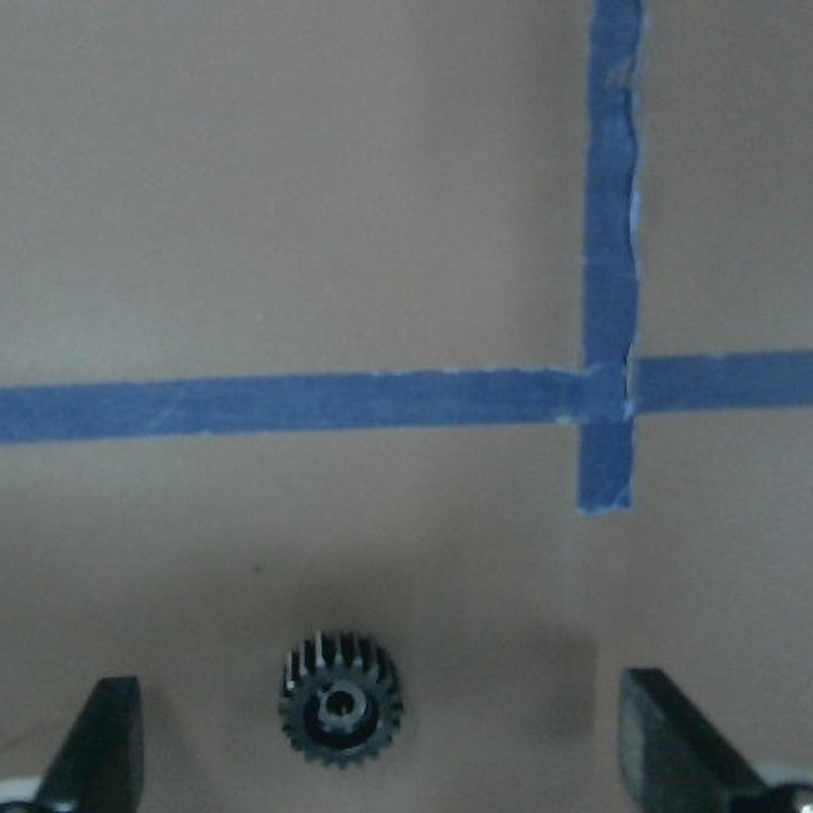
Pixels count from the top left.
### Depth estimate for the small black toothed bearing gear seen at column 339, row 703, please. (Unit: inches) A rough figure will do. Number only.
6

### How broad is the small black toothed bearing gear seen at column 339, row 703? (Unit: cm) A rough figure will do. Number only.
2

